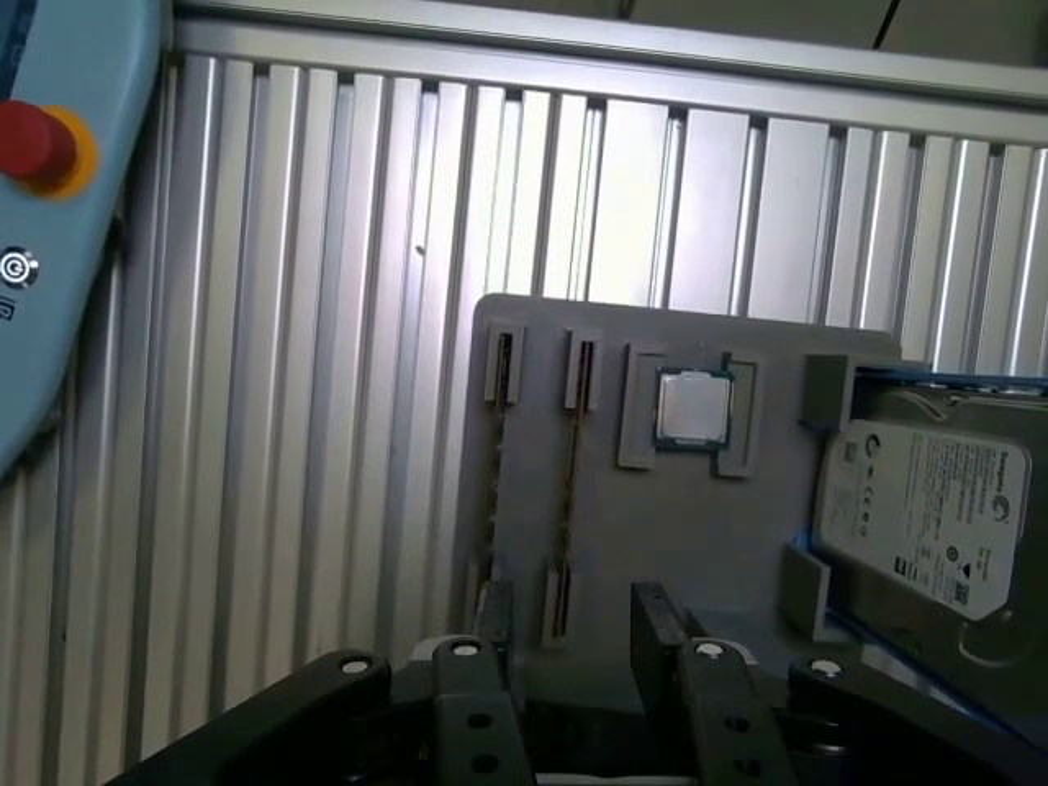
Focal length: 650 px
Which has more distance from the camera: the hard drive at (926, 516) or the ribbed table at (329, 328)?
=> The ribbed table is further away.
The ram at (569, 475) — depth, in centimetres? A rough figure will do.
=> Close to 30 centimetres.
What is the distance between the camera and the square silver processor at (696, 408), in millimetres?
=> Its depth is about 294 millimetres.
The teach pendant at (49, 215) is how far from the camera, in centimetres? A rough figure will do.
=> The teach pendant at (49, 215) sits about 26 centimetres away.
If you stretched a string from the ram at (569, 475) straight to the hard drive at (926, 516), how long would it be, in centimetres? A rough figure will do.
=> roughly 14 centimetres
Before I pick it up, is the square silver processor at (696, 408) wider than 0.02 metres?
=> yes
